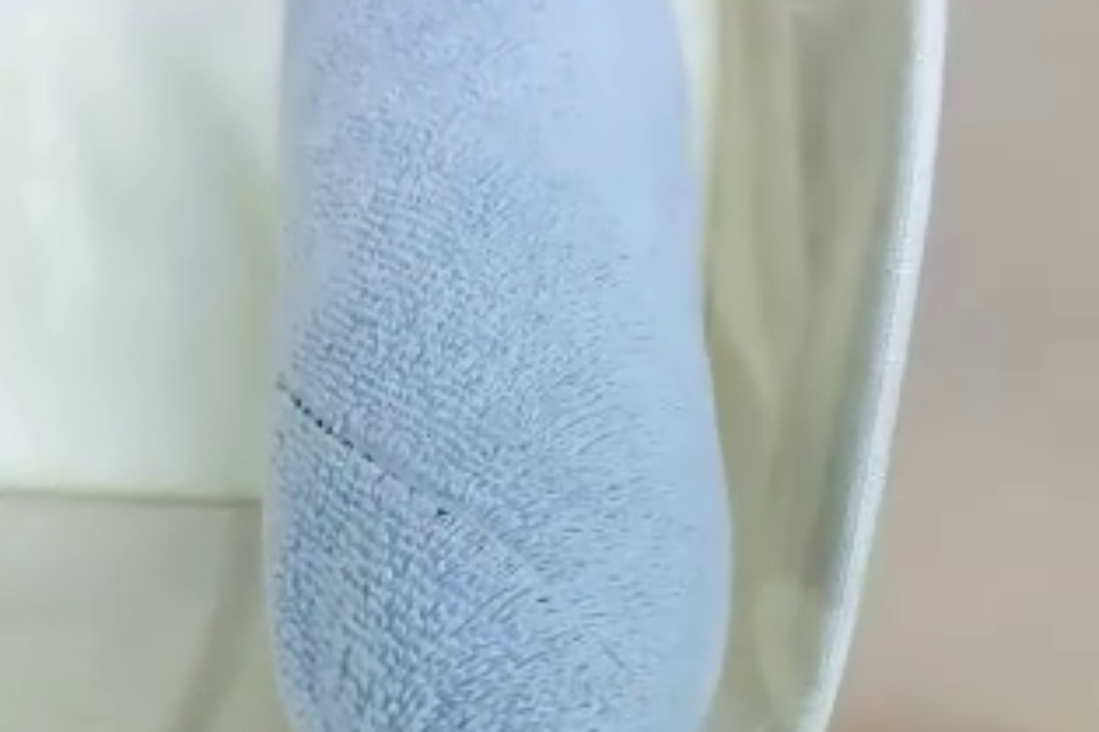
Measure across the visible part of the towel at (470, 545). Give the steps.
Actual span ≈ 5.3 cm
Edges: (272, 555), (726, 533)
Apparent span = sqrt((726 - 272)^2 + (555 - 533)^2) = 455 px
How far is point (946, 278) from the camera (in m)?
0.354
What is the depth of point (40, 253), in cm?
36.5
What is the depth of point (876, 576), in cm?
39.8
